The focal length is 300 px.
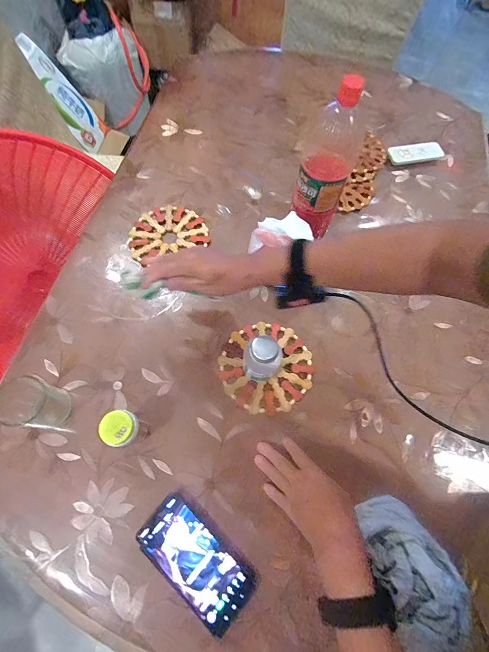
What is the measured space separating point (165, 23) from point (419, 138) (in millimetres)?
1520

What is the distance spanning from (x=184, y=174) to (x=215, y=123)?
0.644 feet

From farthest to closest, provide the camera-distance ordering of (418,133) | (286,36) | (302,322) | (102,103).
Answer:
(102,103), (286,36), (418,133), (302,322)

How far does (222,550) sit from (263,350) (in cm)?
28.2

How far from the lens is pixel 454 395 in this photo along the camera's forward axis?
523mm

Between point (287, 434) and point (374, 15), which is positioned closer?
point (287, 434)

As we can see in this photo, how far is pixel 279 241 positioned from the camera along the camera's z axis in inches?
21.15

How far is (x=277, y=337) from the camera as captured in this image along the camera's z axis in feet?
1.80

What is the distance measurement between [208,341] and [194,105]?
0.66 m

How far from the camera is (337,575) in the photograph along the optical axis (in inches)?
11.95

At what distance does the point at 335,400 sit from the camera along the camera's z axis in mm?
510

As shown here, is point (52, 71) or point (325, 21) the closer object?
point (325, 21)

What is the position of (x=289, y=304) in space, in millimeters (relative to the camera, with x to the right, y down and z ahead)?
(63, -31, 426)

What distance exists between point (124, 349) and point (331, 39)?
1404mm

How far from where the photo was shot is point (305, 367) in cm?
53.0

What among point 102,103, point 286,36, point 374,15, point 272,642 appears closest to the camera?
point 272,642

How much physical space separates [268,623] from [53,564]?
0.993 feet

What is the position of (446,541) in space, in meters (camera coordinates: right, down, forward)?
(0.292, 0.312, 0.436)

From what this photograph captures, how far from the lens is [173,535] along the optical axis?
41.8 centimetres

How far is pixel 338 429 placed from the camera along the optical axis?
494 mm

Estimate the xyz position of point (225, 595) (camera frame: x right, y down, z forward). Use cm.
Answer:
(-2.5, 35.5, 39.7)

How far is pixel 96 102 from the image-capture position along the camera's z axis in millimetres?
1504
